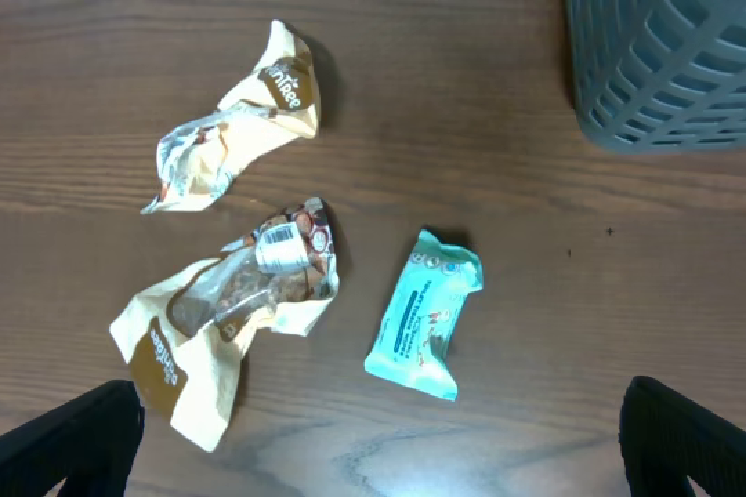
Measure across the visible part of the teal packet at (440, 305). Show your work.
True size ~ 11.2 cm
Opposite edges: (407, 385), (464, 249)
Size in the image = sqrt((464 - 407)**2 + (385 - 249)**2) = 147 px
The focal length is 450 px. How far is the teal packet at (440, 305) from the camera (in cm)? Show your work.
Distance = focal length * true size / size in the image = 450 * 11.2 / 147 = 34.3 cm
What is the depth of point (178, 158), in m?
0.38
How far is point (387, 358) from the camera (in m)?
0.35
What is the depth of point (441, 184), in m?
0.40
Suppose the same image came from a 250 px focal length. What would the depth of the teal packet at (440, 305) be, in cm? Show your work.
Distance = focal length * true size / size in the image = 250 * 11.2 / 147 = 19.0 cm
